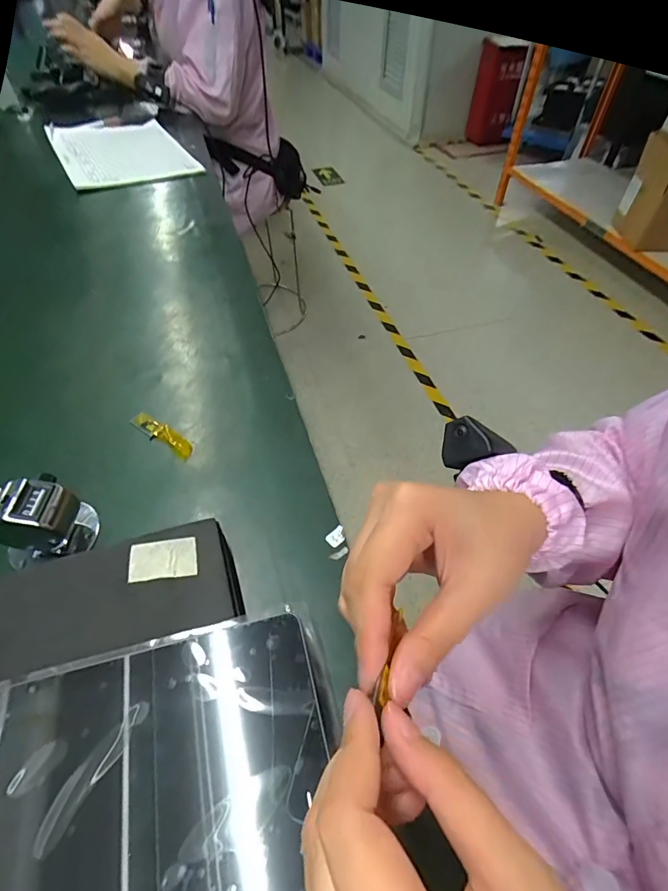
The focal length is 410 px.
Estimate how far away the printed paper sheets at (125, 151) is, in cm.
73.1
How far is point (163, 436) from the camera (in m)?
0.338
